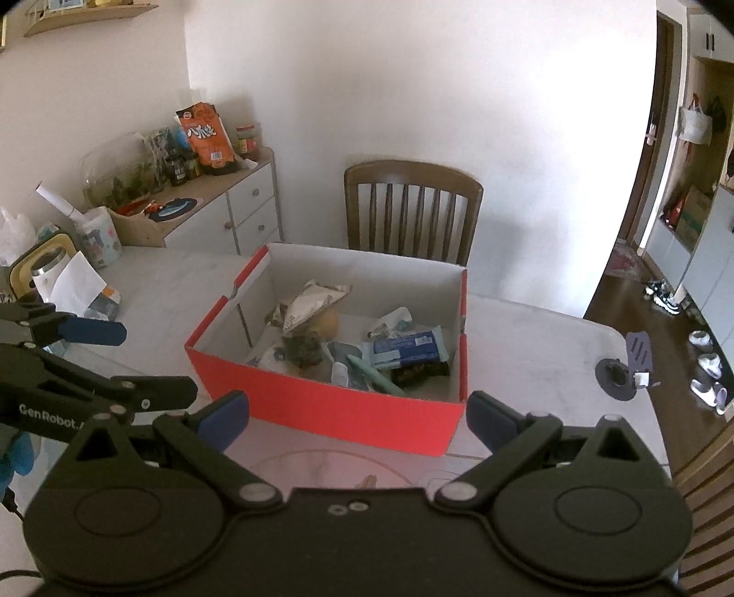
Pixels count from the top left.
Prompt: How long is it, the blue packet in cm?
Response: around 8.5cm

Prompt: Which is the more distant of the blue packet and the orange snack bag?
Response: The orange snack bag is more distant.

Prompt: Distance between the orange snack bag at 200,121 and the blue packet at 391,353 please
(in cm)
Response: About 91.2cm apart.

